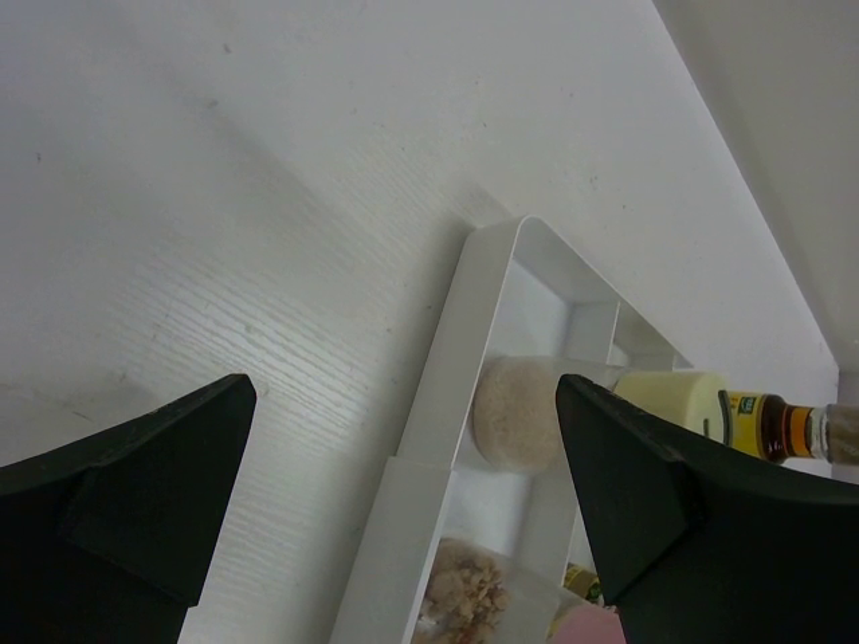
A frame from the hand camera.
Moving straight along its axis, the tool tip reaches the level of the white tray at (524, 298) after 4.9in.
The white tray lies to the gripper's right.
